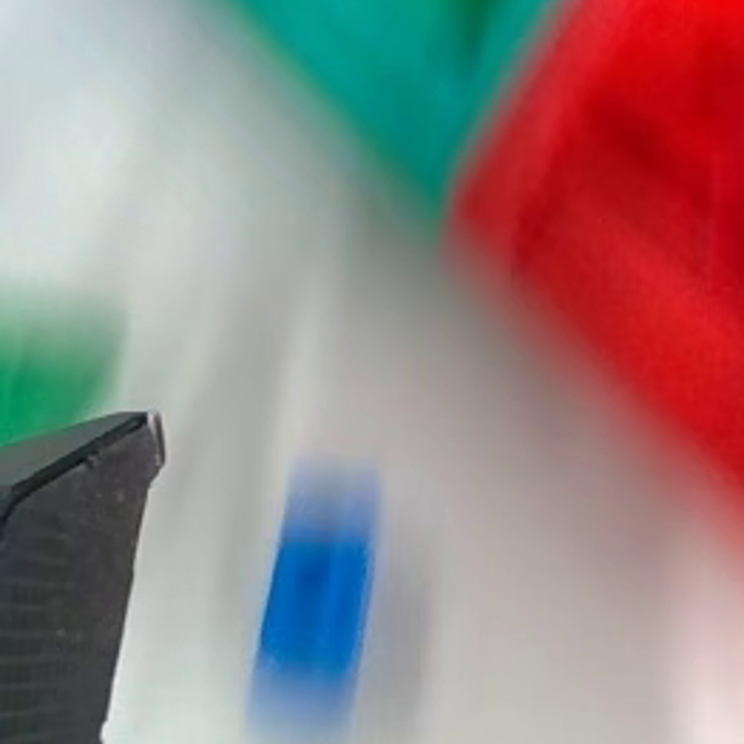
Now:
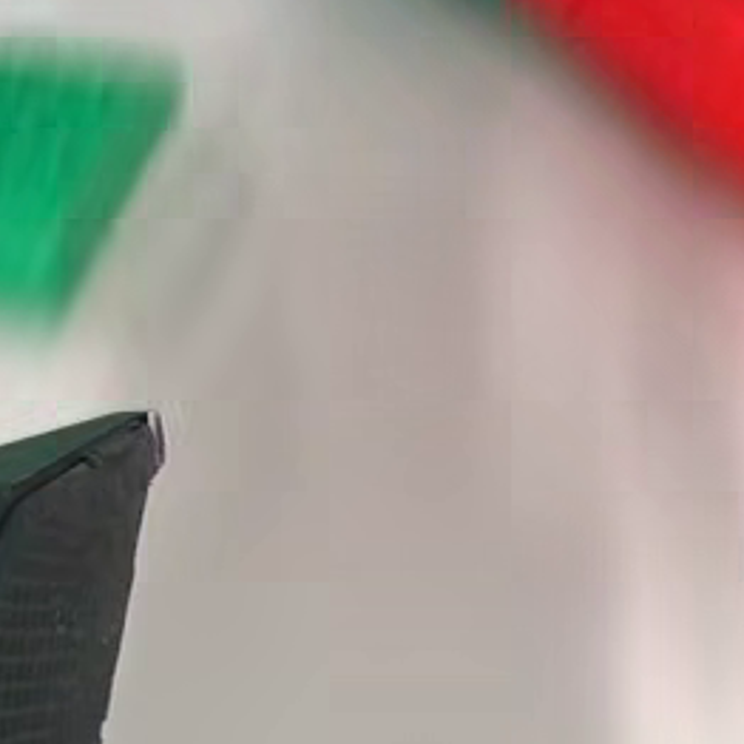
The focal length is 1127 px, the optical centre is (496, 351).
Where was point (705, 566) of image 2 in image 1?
out of view
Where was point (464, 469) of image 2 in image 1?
out of view
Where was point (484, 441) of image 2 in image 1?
[423, 736]
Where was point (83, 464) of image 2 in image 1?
on the gripper
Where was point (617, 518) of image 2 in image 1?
out of view
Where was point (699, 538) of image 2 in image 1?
out of view
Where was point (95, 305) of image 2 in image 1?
hidden
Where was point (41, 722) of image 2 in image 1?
on the gripper
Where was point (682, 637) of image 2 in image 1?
out of view
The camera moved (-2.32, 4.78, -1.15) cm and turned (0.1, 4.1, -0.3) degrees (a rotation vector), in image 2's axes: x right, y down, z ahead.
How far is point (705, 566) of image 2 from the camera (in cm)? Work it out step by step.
In image 1: out of view, so can't triangulate
Estimated depth ≈ 17.9 cm
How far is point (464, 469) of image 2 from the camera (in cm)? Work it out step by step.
In image 1: out of view, so can't triangulate
Estimated depth ≈ 18.9 cm
